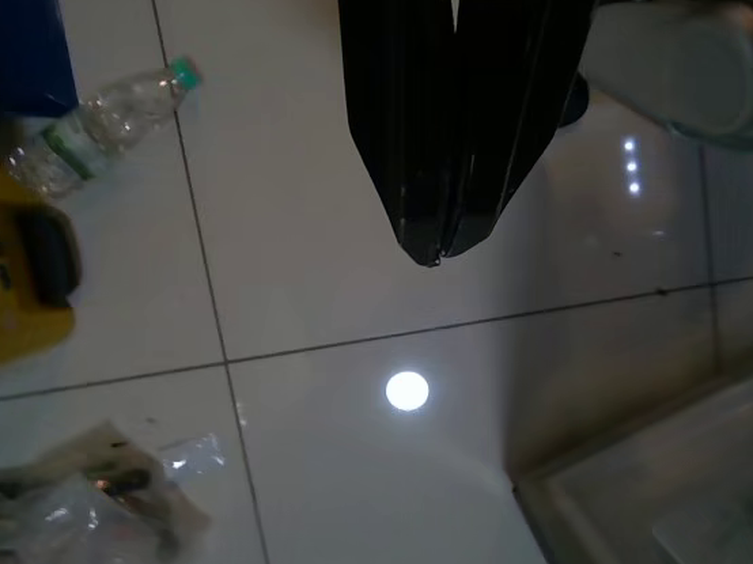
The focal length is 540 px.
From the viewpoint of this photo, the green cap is 54.2 cm away.
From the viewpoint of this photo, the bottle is 51.5 cm away.
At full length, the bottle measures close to 20.6 cm.
